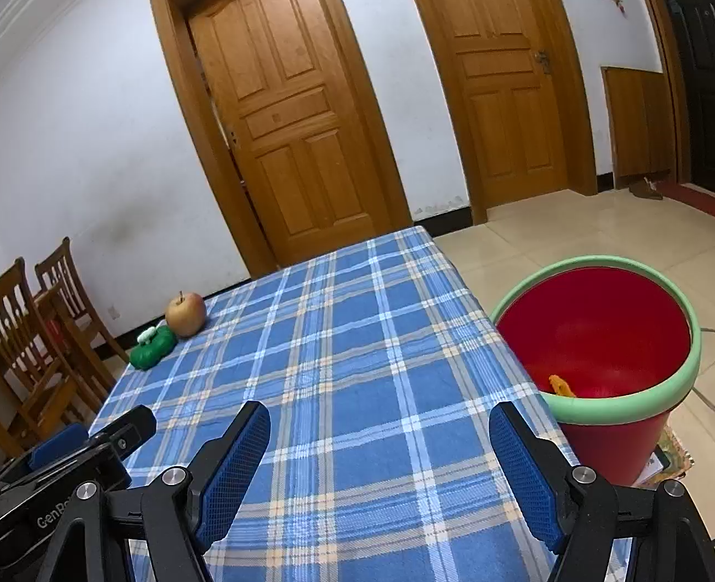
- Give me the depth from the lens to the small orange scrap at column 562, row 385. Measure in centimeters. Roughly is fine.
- 39 centimeters
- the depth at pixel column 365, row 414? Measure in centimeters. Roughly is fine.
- 25 centimeters
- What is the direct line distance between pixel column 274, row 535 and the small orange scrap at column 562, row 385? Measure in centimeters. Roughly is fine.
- 40 centimeters
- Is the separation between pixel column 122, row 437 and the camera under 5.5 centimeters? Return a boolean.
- False
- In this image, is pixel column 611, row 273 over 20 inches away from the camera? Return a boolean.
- False
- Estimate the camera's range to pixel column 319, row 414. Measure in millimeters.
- 267 millimeters
